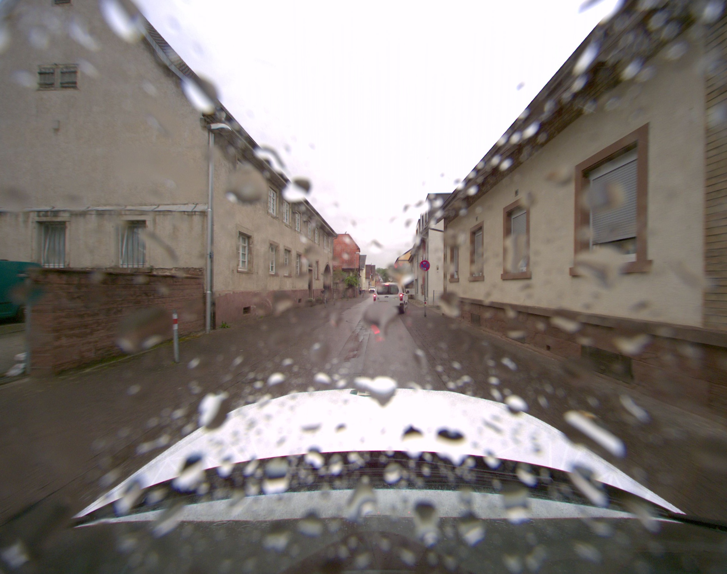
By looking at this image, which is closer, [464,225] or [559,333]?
[559,333]

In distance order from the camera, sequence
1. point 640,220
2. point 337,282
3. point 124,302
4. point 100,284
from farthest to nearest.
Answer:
point 337,282
point 124,302
point 100,284
point 640,220

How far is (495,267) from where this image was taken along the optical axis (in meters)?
8.53

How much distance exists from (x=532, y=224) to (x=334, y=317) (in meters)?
9.33

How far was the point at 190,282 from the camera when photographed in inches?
311

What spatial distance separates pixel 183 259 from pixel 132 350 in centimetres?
366

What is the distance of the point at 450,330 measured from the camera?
942 centimetres

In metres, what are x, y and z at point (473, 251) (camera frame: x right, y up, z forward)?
(4.09, 1.32, 10.63)

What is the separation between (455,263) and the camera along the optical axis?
521 inches

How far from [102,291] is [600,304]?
885cm

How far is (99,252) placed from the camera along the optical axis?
28.6 feet

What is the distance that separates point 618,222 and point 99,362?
9326mm

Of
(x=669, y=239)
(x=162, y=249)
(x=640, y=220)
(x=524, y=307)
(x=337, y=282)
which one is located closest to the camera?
(x=669, y=239)

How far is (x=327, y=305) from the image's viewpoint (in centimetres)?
2054

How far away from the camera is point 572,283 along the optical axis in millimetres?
5222

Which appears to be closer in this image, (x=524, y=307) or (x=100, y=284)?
(x=100, y=284)

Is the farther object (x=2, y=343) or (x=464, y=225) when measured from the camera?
(x=464, y=225)

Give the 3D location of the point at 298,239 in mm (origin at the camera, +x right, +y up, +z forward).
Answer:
(-4644, 2993, 17938)

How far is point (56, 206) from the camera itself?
903 centimetres

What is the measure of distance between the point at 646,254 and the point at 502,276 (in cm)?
416

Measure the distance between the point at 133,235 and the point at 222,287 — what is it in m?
3.12

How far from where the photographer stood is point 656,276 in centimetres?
366

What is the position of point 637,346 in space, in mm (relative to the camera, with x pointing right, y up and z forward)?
(3838, -860, 3889)
